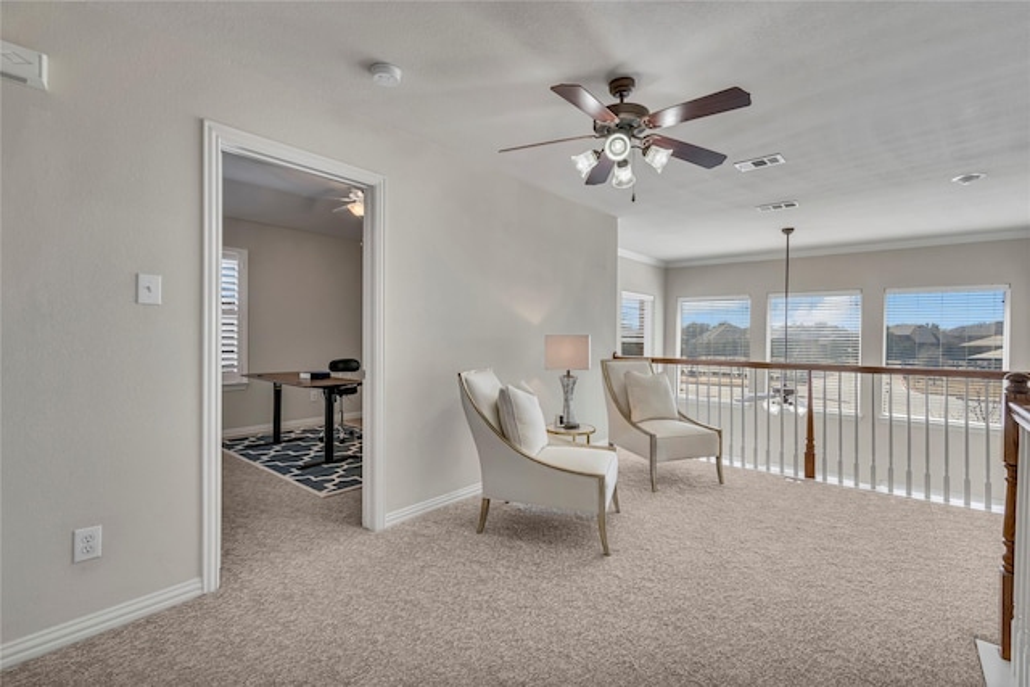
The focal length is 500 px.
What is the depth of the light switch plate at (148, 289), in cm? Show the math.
Endpoints: (148, 273), (148, 305)
Actual size: about 13.5 cm
Apparent size = 305 - 273 = 32 px
Distance from the camera = focal length * actual size / apparent size = 500 * 13.5 / 32 = 210.9 cm
